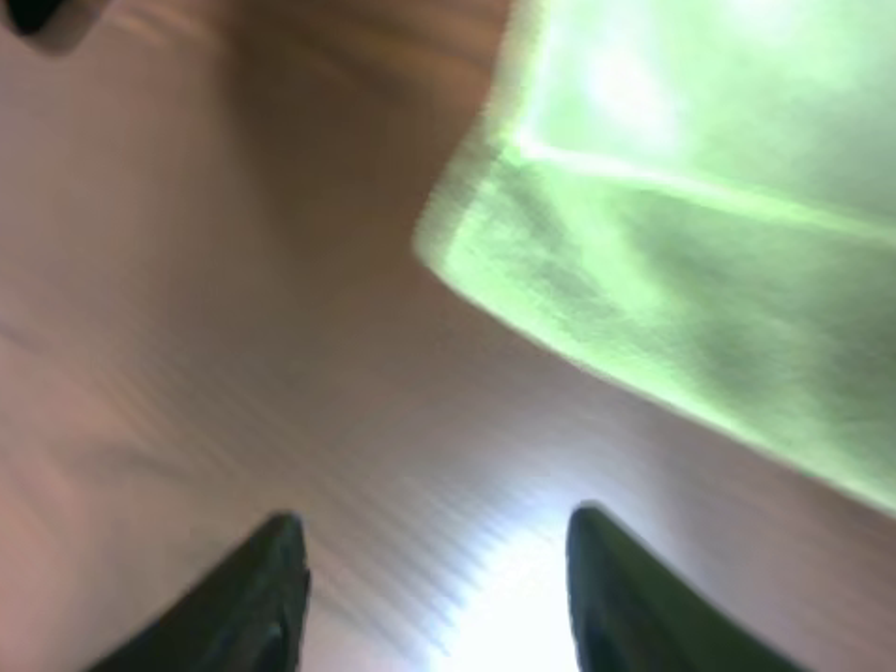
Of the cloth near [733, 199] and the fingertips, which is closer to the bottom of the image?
the fingertips
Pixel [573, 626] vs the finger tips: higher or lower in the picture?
lower
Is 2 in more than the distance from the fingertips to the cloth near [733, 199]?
no
